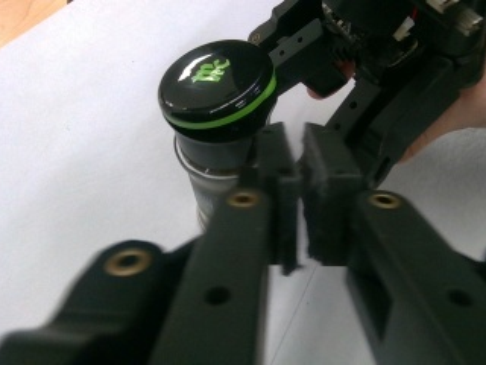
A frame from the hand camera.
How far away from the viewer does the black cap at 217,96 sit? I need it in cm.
11.0 cm
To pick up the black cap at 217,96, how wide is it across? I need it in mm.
41 mm
